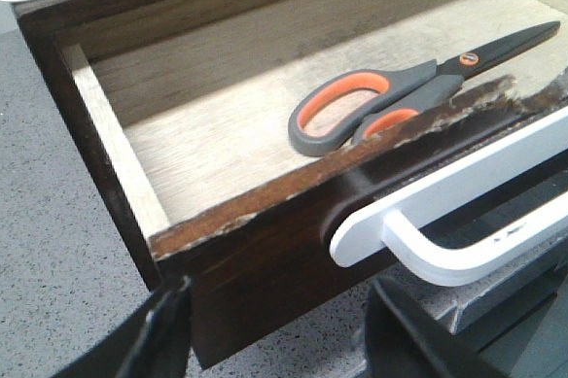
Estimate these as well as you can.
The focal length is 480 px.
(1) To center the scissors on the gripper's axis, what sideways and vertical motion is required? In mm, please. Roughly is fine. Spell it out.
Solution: seventy-five millimetres right, nineteen millimetres up
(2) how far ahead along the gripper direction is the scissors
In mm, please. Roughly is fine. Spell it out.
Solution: one hundred seventy-four millimetres
